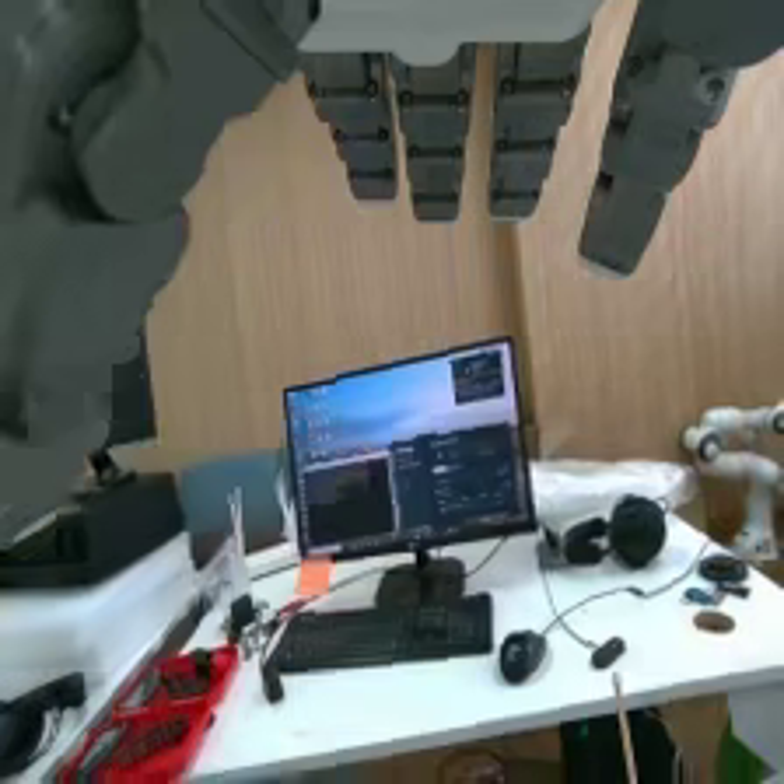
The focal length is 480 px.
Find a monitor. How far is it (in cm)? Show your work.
Location: (411, 460)
Endpoints: (293, 466), (521, 435)
Size in the image = √((521 - 293)² + (466 - 435)²) = 230 px
Real size ≈ 52.8 cm
Distance from the camera = focal length × real size / size in the image = 480 × 52.8 / 230 = 110.2 cm
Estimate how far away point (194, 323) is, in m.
2.88
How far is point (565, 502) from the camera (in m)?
1.09
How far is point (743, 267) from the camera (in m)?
2.65
